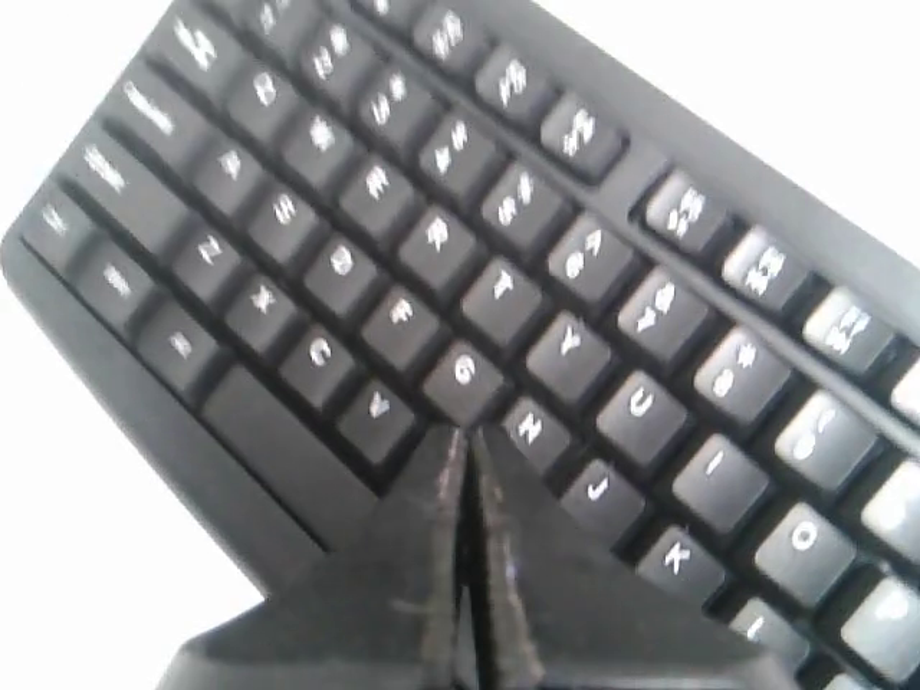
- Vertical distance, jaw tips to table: 54 mm
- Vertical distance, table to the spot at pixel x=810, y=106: 0 mm
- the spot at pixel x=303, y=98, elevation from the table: 20 mm
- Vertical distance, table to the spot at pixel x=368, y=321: 20 mm
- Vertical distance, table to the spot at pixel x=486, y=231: 21 mm
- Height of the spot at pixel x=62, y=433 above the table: 0 mm
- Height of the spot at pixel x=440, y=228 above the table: 22 mm
